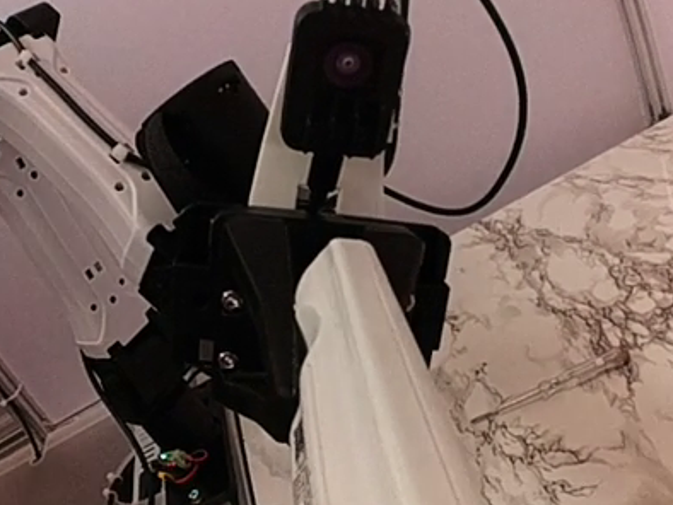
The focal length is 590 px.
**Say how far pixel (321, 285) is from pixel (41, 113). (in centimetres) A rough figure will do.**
~27 cm

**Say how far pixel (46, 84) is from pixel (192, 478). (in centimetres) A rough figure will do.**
~34 cm

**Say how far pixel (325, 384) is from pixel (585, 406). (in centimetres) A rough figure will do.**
~35 cm

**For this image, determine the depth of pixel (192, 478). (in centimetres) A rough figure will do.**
Estimated at 48 cm.

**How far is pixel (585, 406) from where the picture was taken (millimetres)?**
Maybe 389 mm.

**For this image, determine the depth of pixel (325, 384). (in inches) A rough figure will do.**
4 in from the camera.

